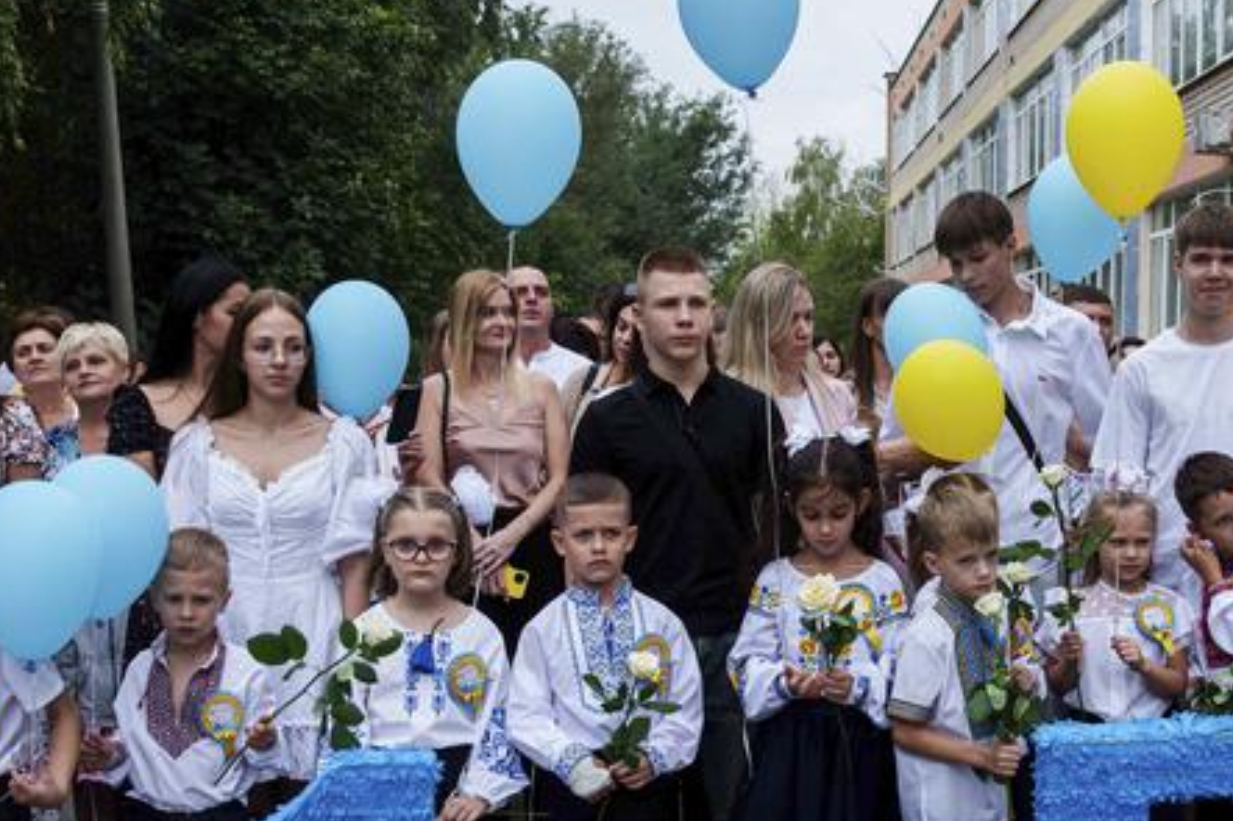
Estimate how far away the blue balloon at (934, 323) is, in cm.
427.7
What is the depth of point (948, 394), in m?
3.844
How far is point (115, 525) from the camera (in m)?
3.428
